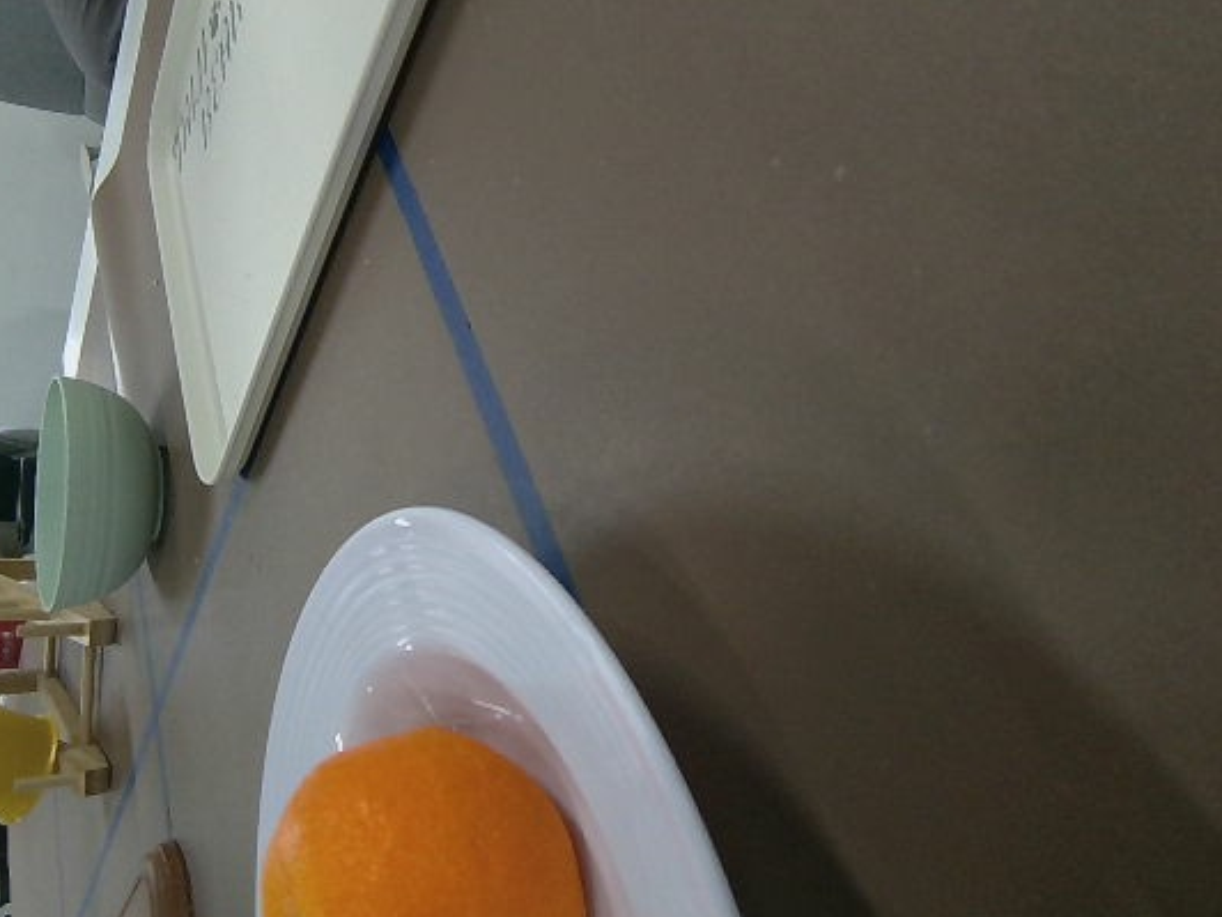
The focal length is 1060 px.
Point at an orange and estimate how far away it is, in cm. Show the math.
Pixel: (421, 846)
Edges: (269, 850), (573, 850)
Size in pixels = 573 - 269 = 304 px
Actual size ~ 6.1 cm
Distance = focal length * actual size / size in pixels = 1060 * 6.1 / 304 = 21.3 cm
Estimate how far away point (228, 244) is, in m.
0.497
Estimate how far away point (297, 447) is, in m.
0.406
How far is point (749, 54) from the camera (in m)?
0.195
